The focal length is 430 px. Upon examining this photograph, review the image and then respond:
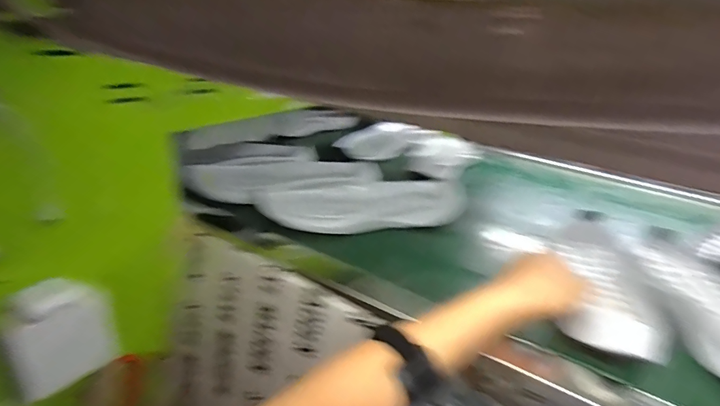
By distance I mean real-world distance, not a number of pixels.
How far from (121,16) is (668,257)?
0.66 m

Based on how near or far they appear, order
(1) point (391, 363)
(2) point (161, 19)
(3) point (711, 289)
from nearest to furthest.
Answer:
(1) point (391, 363) → (2) point (161, 19) → (3) point (711, 289)

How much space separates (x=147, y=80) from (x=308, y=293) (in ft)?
0.96

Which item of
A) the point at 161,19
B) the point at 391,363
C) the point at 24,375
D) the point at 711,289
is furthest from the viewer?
the point at 711,289

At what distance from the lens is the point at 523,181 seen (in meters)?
0.85

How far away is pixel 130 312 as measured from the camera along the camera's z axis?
1.821ft

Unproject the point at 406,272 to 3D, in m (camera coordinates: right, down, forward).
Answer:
(0.068, 0.100, 0.623)

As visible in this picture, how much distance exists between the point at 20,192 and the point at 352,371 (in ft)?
1.13

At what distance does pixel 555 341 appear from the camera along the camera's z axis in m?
0.43

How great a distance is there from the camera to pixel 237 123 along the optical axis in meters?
0.64

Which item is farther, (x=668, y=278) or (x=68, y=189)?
(x=668, y=278)

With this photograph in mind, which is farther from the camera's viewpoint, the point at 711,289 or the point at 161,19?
the point at 711,289

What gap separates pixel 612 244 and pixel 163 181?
61.7 cm

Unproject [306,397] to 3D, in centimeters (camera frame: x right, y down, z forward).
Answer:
(-3.5, 12.8, 28.4)

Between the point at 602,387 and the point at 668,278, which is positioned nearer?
the point at 602,387

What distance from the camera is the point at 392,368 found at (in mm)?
307

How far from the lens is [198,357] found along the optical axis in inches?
23.43

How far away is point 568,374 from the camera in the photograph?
1.392ft

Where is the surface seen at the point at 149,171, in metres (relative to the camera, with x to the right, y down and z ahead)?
(-0.273, -0.041, 0.568)

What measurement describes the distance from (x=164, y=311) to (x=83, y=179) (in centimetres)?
20.0

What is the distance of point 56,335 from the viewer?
0.43 metres

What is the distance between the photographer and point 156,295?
1.838ft

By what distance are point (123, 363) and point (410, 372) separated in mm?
417
